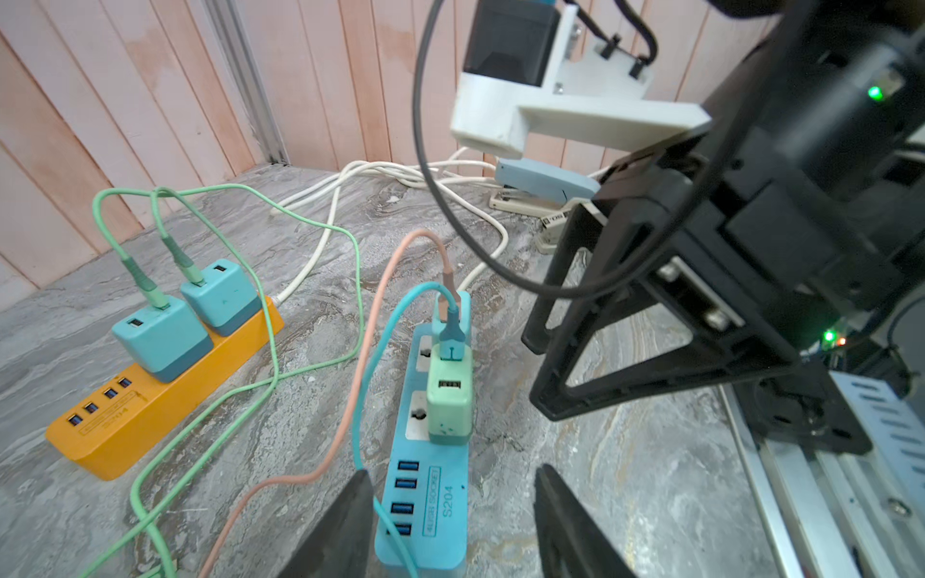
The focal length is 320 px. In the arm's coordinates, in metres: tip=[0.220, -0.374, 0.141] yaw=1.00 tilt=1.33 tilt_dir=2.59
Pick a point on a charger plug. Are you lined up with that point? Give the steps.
Charger plug: pixel (223, 299)
Spot straight below the gripper: (465, 567)
Error right in the image ≈ -0.182 m
Error up in the image ≈ 0.149 m
Image right, in the arm's axes = (cos(yaw), sin(yaw)) = (cos(1.00), sin(1.00)) = (0.540, 0.841)
Image up, in the arm's axes = (-sin(yaw), cos(yaw)) = (-0.841, 0.540)
Move = error right × image right + error up × image up = -0.182 × (0.540, 0.841) + 0.149 × (-0.841, 0.540) = (-0.224, -0.073) m
Target = tip + move = (0.220, -0.374) + (-0.224, -0.073) = (-0.004, -0.447) m
Length of the move = √((-0.224)² + (-0.073)²) = 0.236 m
Lined up (within 0.02 m)? 0.236 ≥ 0.02, so no
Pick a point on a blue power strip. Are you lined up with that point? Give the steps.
Blue power strip: pixel (425, 496)
Spot straight below the gripper: (465, 567)
Error right in the image ≈ -0.021 m
Error up in the image ≈ 0.029 m
Image right, in the arm's axes = (cos(yaw), sin(yaw)) = (cos(1.00), sin(1.00)) = (0.540, 0.841)
Image up, in the arm's axes = (-sin(yaw), cos(yaw)) = (-0.841, 0.540)
Move = error right × image right + error up × image up = -0.021 × (0.540, 0.841) + 0.029 × (-0.841, 0.540) = (-0.036, -0.002) m
Target = tip + move = (0.220, -0.374) + (-0.036, -0.002) = (0.184, -0.376) m
Length of the move = √((-0.036)² + (-0.002)²) = 0.036 m
Lined up (within 0.02 m)? 0.036 ≥ 0.02, so no
